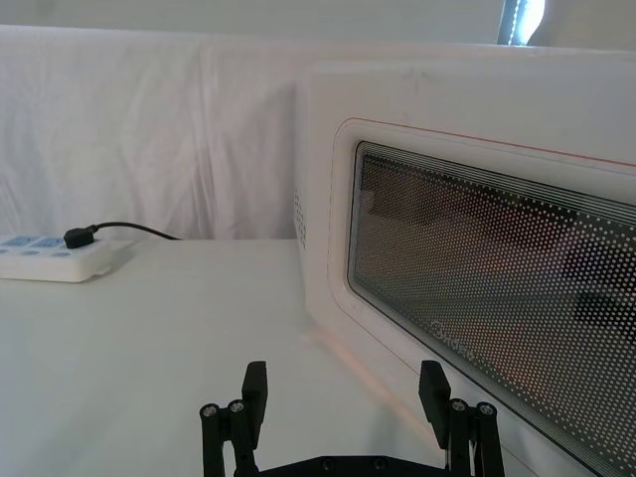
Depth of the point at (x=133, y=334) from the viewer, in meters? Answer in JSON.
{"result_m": 0.385}
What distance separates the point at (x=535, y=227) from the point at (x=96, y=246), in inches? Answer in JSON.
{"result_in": 19.7}
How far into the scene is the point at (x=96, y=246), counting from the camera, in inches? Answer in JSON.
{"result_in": 19.7}
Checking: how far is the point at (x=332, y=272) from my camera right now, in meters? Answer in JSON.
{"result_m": 0.330}
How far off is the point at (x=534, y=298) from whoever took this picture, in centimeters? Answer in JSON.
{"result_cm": 18.2}
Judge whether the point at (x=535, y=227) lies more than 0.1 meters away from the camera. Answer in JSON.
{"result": true}
